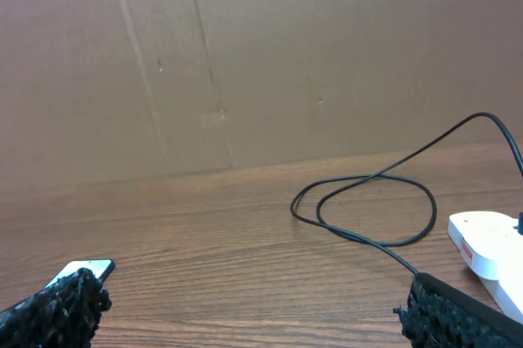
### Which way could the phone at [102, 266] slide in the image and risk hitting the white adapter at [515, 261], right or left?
right

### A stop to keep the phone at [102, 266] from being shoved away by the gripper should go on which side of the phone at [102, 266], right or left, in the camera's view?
left

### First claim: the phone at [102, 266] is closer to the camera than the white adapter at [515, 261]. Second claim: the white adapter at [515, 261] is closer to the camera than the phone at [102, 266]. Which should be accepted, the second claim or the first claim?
the second claim

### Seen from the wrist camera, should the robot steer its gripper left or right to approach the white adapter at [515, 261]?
right

